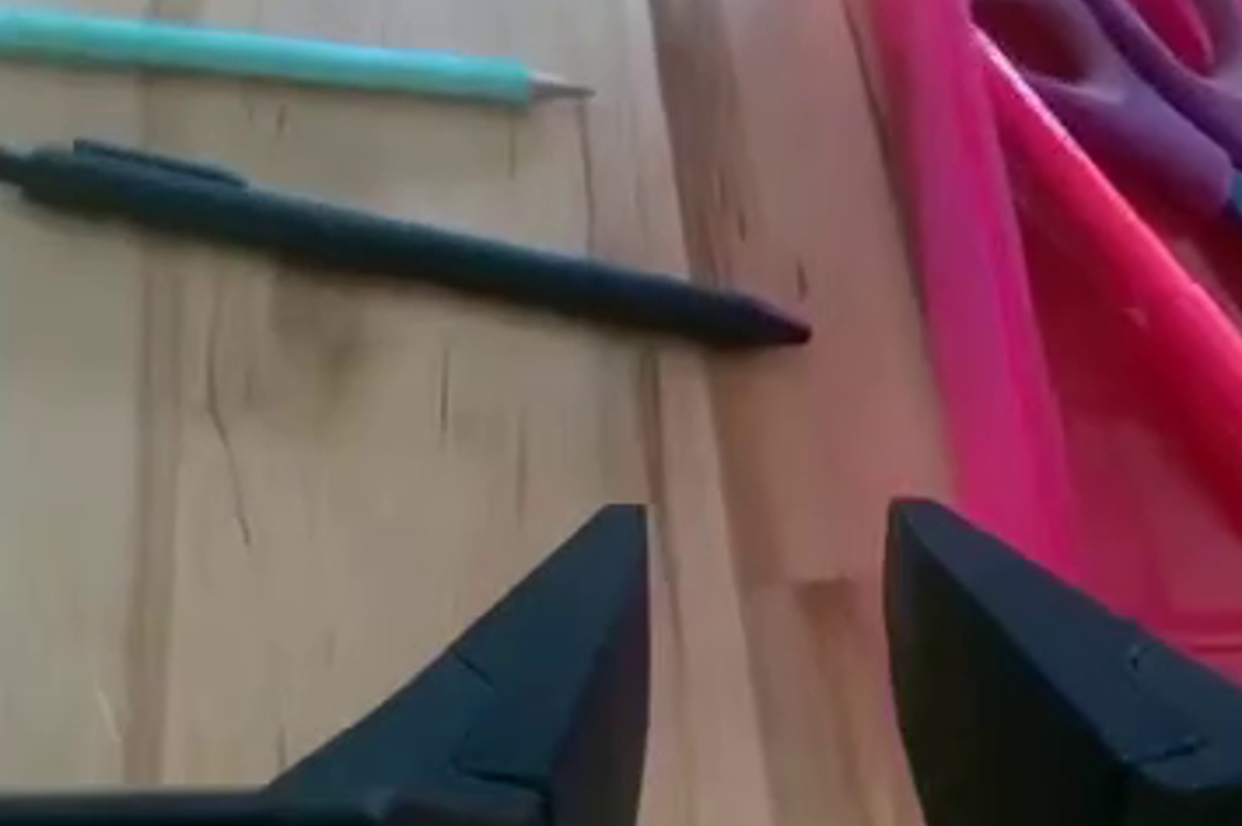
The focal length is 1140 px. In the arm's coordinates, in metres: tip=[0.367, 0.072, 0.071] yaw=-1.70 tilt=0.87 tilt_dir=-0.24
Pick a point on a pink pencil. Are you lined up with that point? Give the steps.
Pink pencil: pixel (1194, 386)
Going straight down, the gripper lands at: (656, 708)
Offset right in the image ≈ 0.101 m
Offset up in the image ≈ 0.062 m
Image right, in the arm's axes = (cos(yaw), sin(yaw)) = (cos(-1.70), sin(-1.70)) = (-0.129, -0.992)
Image up, in the arm's axes = (-sin(yaw), cos(yaw)) = (0.992, -0.129)
Move = offset right · image right + offset up · image up = 0.101 · (-0.129, -0.992) + 0.062 · (0.992, -0.129) = (0.048, -0.108) m
Goal = tip + move = (0.367, 0.072) + (0.048, -0.108) = (0.415, -0.036) m
Distance to move = √(0.048² + (-0.108)²) = 0.118 m
Lined up (within 0.02 m)? 0.118 ≥ 0.02, so no
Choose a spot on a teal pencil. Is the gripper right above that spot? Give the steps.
Teal pencil: pixel (40, 33)
Going straight down, the gripper lands at: (656, 708)
Offset right in the image ≈ -0.113 m
Offset up in the image ≈ 0.111 m
Image right, in the arm's axes = (cos(yaw), sin(yaw)) = (cos(-1.70), sin(-1.70)) = (-0.129, -0.992)
Image up, in the arm's axes = (-sin(yaw), cos(yaw)) = (0.992, -0.129)
Move = offset right · image right + offset up · image up = -0.113 · (-0.129, -0.992) + 0.111 · (0.992, -0.129) = (0.125, 0.098) m
Goal = tip + move = (0.367, 0.072) + (0.125, 0.098) = (0.492, 0.170) m
Distance to move = √(0.125² + 0.098²) = 0.159 m
Lined up (within 0.02 m)? 0.159 ≥ 0.02, so no
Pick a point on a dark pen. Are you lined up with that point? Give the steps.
Dark pen: pixel (390, 246)
Going straight down, the gripper lands at: (656, 708)
Offset right in the image ≈ -0.047 m
Offset up in the image ≈ 0.075 m
Image right, in the arm's axes = (cos(yaw), sin(yaw)) = (cos(-1.70), sin(-1.70)) = (-0.129, -0.992)
Image up, in the arm's axes = (-sin(yaw), cos(yaw)) = (0.992, -0.129)
Move = offset right · image right + offset up · image up = -0.047 · (-0.129, -0.992) + 0.075 · (0.992, -0.129) = (0.080, 0.037) m
Goal = tip + move = (0.367, 0.072) + (0.080, 0.037) = (0.447, 0.109) m
Distance to move = √(0.080² + 0.037²) = 0.088 m
Lined up (within 0.02 m)? 0.088 ≥ 0.02, so no
